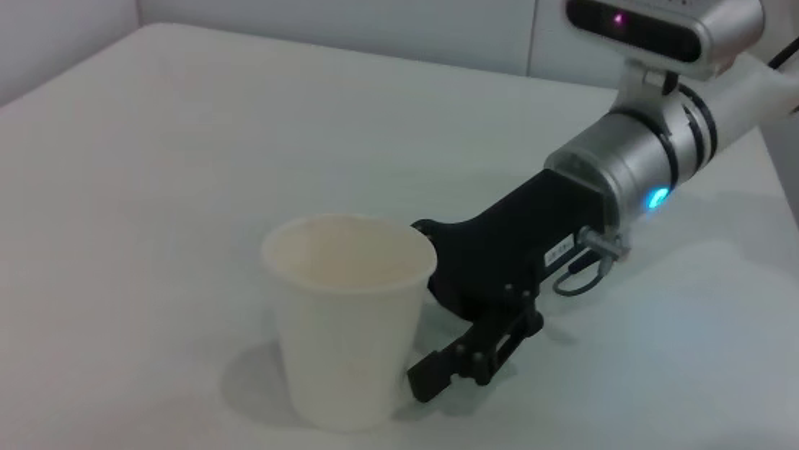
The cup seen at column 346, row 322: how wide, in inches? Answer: Roughly 2.4 inches.
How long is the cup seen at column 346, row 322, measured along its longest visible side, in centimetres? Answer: Roughly 9.9 centimetres.
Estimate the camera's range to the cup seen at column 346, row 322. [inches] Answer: Roughly 14.6 inches.
